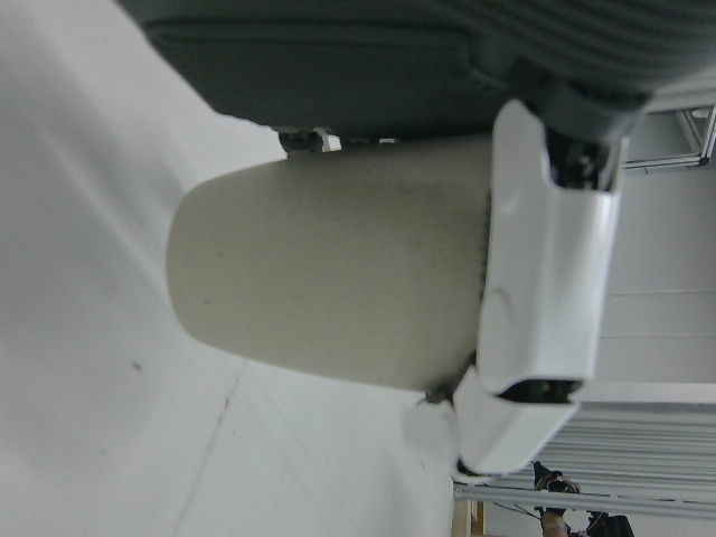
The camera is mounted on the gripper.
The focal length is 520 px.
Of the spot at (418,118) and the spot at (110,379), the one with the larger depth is the spot at (110,379).
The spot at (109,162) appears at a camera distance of 0.25 meters.
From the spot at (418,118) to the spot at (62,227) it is 0.19 meters.
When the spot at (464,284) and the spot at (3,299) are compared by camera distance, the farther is the spot at (3,299).
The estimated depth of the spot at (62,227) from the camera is 0.23 meters.
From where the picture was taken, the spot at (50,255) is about 0.22 meters away.
